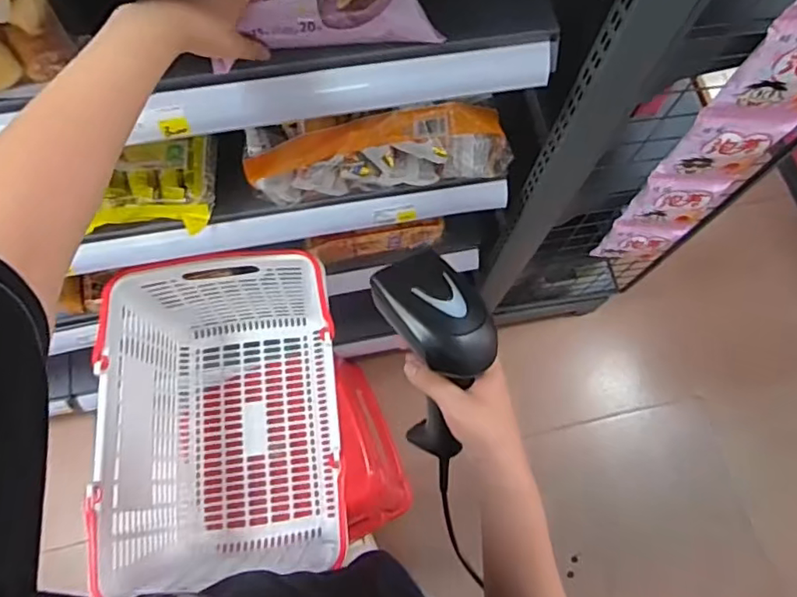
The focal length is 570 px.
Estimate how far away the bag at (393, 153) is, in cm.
71.5
